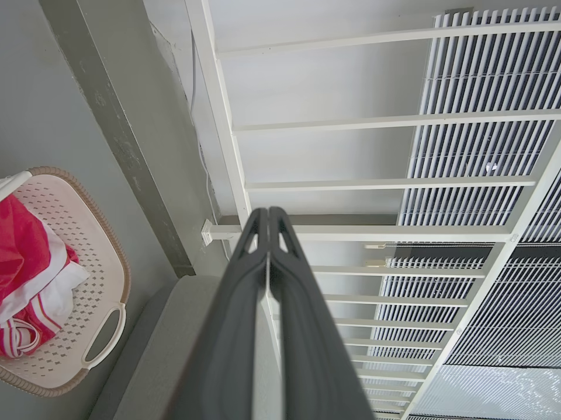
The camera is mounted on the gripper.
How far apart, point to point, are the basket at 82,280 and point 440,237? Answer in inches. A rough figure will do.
That's roughly 39 inches.
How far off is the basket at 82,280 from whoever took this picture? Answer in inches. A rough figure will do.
That's 19 inches.
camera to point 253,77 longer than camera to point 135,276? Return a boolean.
true
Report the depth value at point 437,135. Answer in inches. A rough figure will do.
Somewhere near 34 inches.
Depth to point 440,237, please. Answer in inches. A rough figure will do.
Looks like 37 inches.
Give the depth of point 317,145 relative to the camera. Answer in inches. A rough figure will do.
It's roughly 41 inches from the lens.
